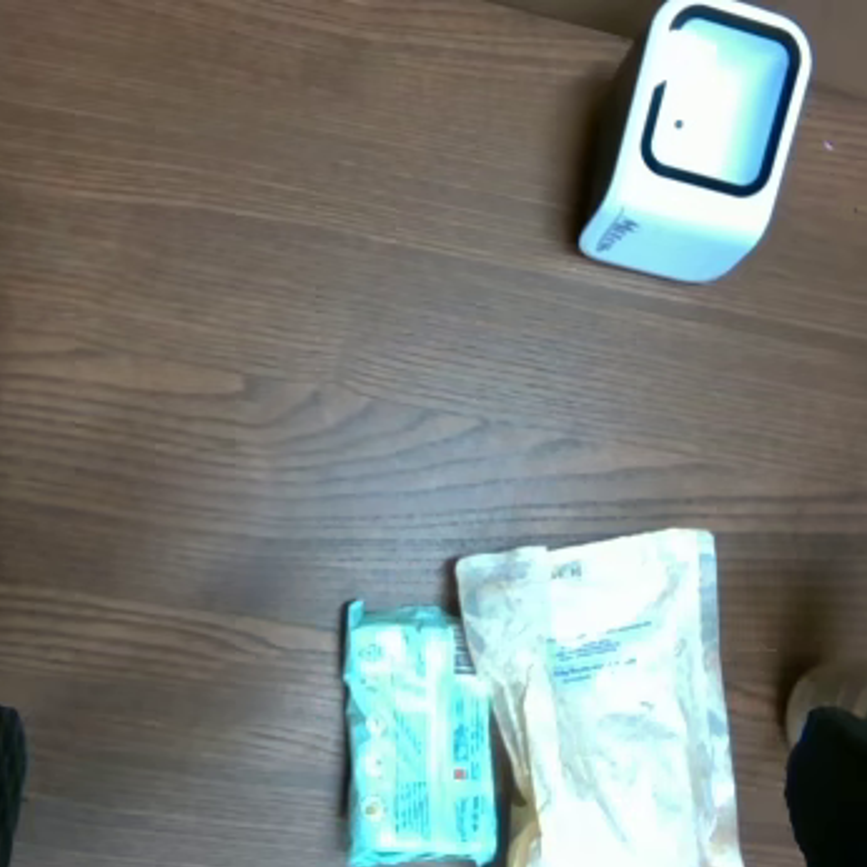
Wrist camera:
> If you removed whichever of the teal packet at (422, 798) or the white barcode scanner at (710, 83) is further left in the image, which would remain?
the white barcode scanner
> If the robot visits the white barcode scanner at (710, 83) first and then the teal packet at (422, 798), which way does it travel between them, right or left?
left
